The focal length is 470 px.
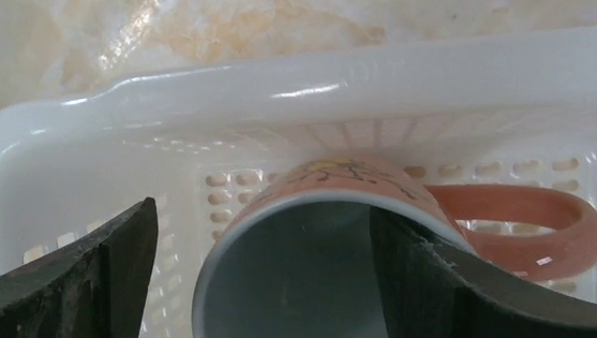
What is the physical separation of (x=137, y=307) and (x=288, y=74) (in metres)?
0.075

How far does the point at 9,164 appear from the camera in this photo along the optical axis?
0.431ft

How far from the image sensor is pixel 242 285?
14.9cm

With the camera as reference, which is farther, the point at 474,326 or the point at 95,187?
the point at 95,187

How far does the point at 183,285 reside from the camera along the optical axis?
0.820 feet

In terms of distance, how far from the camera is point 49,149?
131mm

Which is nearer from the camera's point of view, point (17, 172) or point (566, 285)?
point (17, 172)

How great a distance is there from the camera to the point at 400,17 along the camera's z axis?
0.205 meters

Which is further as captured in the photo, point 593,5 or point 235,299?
point 593,5

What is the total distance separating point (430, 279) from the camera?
99 millimetres

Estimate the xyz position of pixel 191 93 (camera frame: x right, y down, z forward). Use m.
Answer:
(-0.028, -0.019, 0.118)

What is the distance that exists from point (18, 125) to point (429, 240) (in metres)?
0.114

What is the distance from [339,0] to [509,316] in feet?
0.556

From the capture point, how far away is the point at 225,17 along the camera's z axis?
21.5 cm

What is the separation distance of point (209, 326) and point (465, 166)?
0.459ft

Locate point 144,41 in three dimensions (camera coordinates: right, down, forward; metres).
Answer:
(-0.077, -0.063, 0.224)

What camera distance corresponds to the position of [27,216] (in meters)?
0.147

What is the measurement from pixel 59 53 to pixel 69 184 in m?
0.110

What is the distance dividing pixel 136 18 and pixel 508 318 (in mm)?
212

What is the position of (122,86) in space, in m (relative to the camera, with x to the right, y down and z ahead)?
(-0.047, -0.022, 0.120)

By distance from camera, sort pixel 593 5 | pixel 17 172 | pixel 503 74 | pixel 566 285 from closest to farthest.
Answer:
pixel 503 74 < pixel 17 172 < pixel 593 5 < pixel 566 285

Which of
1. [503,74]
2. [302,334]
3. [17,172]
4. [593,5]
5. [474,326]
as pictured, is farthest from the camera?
[593,5]

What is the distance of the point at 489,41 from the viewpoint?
0.352 feet
